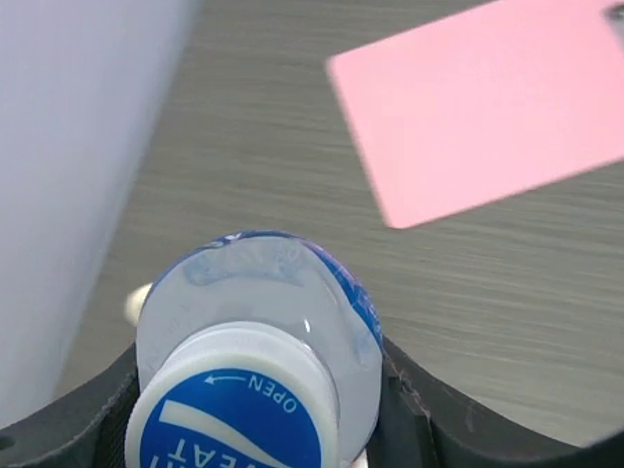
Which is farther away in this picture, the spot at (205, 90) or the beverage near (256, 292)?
The spot at (205, 90).
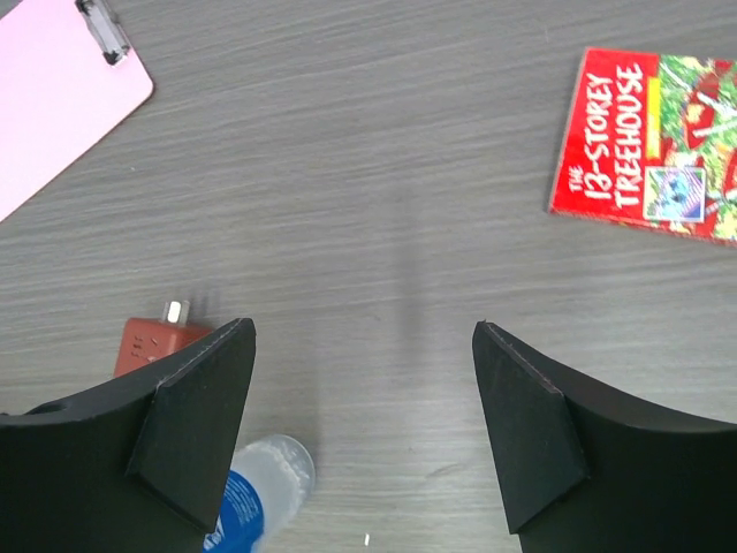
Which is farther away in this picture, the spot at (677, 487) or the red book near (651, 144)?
The red book near (651, 144).
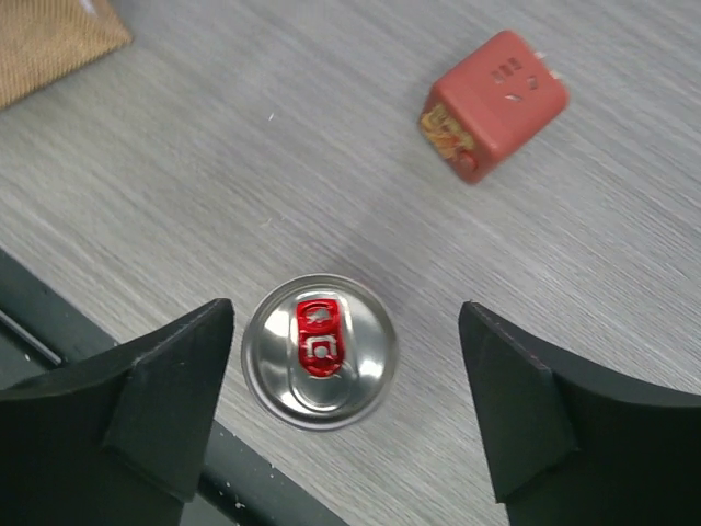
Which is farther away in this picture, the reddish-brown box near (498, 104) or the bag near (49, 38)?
The bag.
